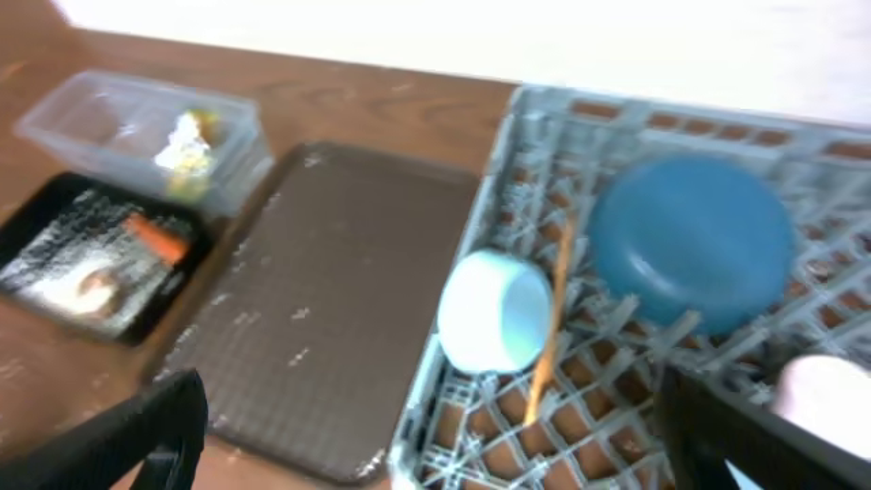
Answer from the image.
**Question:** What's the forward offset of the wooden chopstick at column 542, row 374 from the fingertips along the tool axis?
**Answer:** 257 mm

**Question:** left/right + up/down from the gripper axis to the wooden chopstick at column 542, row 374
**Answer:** right by 103 mm and down by 216 mm

